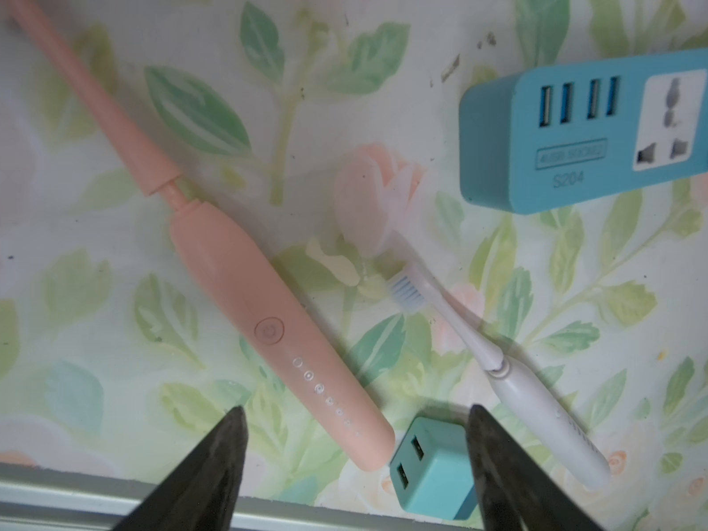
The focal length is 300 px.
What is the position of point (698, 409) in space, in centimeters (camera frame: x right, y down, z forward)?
(30.2, 11.8, 25.8)

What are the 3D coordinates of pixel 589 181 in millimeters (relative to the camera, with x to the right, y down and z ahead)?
(98, -33, 121)

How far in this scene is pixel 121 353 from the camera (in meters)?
0.124

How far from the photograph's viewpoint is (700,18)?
0.482 ft

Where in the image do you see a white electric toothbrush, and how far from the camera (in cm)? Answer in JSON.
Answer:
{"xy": [542, 414], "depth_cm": 16.8}

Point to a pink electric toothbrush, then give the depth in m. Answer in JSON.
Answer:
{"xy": [257, 294], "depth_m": 0.109}

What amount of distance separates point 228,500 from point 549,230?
18.0 centimetres

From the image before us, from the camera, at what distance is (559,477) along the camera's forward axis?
0.762ft

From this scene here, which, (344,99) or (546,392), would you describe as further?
(546,392)

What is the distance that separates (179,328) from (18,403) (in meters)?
0.064

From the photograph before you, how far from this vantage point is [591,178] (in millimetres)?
120

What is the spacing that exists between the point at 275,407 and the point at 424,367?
8.0cm

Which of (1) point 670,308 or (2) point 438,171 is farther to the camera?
(1) point 670,308

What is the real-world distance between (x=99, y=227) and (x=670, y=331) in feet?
1.139

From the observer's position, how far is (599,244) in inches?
6.79

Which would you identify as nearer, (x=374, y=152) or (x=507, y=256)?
(x=374, y=152)

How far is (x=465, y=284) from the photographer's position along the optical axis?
0.156m

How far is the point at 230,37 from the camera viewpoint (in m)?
0.101

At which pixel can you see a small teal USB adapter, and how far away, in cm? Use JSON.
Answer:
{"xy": [432, 463], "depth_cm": 15.7}

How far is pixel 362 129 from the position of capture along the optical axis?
121mm
